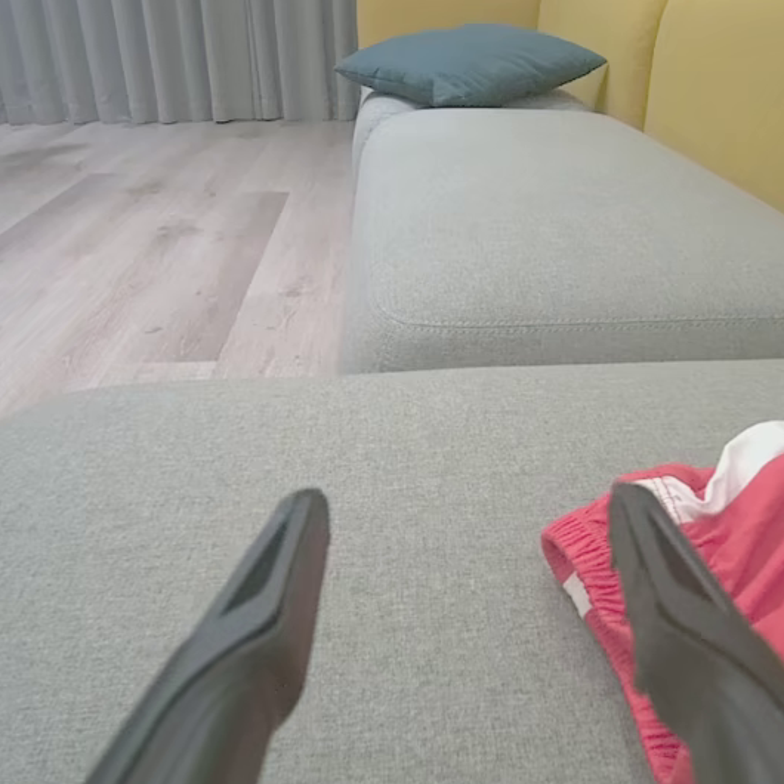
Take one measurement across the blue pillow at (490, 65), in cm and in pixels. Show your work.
True size ≈ 63.2 cm
Endpoints: (338, 65), (599, 65)
Apparent size = 599 − 338 = 261 px
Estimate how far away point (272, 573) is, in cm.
8.7
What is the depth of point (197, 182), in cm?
240.2
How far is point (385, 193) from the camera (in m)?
0.967
